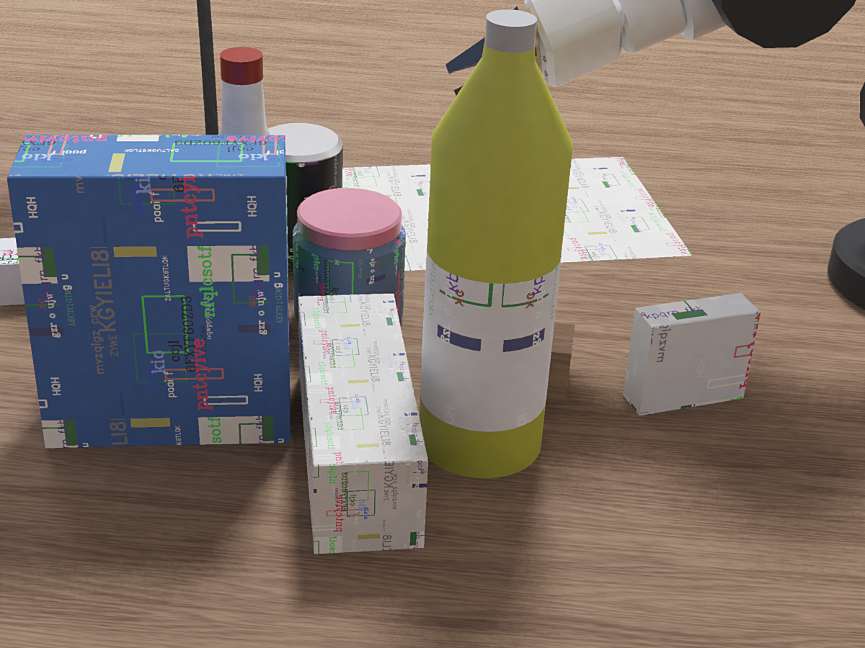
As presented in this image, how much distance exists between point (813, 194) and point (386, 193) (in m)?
0.424

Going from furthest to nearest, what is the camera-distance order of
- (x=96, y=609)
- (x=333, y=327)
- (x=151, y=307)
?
(x=333, y=327), (x=151, y=307), (x=96, y=609)

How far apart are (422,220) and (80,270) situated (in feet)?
1.456

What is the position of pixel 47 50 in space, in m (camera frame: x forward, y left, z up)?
(1.553, 0.453, 0.323)

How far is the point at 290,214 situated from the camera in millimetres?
1100

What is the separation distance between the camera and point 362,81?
1512 mm

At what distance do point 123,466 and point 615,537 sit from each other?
13.18 inches

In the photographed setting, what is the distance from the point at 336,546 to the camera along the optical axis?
83.1cm

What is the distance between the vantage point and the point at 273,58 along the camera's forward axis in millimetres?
1560

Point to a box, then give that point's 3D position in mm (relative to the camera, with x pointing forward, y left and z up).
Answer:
(360, 426), at (830, 45, -65)

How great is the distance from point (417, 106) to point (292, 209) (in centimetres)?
39.9

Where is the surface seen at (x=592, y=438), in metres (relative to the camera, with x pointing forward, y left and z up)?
(0.950, -0.115, -0.082)

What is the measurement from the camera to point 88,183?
2.657 feet

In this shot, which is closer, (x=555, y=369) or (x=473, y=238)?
(x=473, y=238)

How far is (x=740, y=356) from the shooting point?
0.976 meters

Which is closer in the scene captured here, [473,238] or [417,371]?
[473,238]

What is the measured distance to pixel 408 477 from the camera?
0.810 m

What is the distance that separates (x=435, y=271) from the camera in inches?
33.26

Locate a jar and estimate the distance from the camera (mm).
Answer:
[349,245], 997 mm
